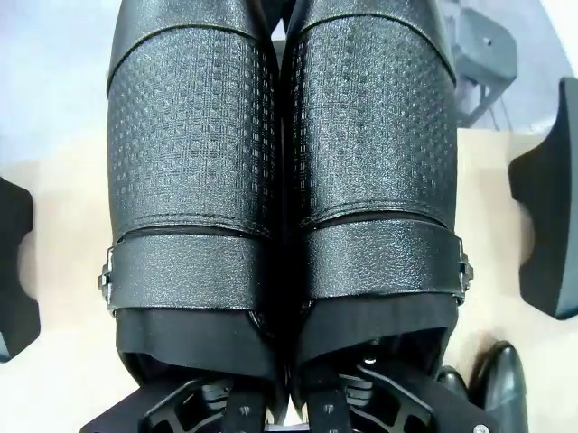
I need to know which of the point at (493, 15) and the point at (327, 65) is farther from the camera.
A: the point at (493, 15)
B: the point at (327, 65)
A

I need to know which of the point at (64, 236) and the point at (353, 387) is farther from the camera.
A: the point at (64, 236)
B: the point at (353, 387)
A

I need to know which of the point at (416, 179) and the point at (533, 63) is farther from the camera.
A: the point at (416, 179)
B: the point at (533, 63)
B

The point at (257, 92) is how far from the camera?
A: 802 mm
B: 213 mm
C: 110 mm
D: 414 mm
C

